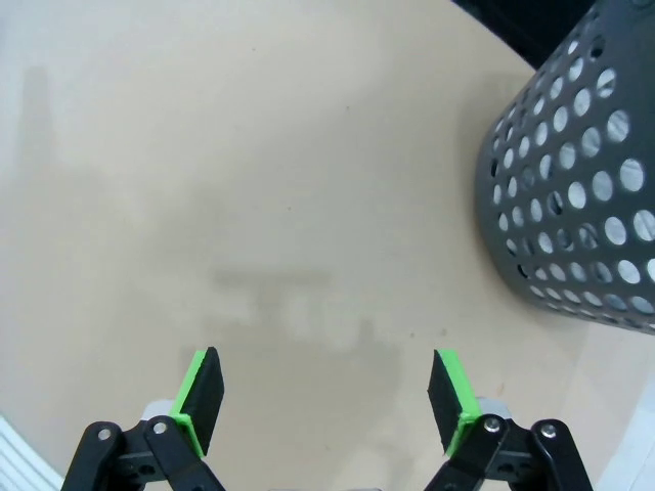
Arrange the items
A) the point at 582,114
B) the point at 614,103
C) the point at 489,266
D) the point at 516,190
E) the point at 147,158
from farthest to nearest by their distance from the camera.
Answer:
the point at 489,266, the point at 147,158, the point at 516,190, the point at 582,114, the point at 614,103

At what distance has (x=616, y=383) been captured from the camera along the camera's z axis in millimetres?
303

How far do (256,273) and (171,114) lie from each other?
14.1 cm

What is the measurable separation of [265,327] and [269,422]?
6.9cm

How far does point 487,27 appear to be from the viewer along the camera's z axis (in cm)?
32.2

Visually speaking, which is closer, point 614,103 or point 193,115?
point 614,103

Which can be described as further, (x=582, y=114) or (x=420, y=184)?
(x=420, y=184)

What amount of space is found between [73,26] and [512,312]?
48.6cm

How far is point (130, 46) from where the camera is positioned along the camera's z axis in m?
0.254

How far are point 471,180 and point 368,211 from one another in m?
0.096

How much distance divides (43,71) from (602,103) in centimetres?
41.5

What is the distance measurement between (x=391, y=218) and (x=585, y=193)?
14.7cm

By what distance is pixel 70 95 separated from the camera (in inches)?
9.45

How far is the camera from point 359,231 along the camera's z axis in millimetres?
269

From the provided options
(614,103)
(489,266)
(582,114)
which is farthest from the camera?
(489,266)

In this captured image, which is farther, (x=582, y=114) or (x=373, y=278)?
(x=373, y=278)

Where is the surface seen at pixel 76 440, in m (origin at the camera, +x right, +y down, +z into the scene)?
(-0.195, 0.143, 0.213)

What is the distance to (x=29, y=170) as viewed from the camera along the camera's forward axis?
0.228 m

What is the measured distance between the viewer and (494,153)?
24.6 cm

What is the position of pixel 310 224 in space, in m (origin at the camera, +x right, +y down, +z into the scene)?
(-0.012, -0.022, 0.263)

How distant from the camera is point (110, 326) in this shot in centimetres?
23.0

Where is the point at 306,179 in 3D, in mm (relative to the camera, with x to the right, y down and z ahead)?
(-16, -55, 266)

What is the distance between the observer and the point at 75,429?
21.5 cm
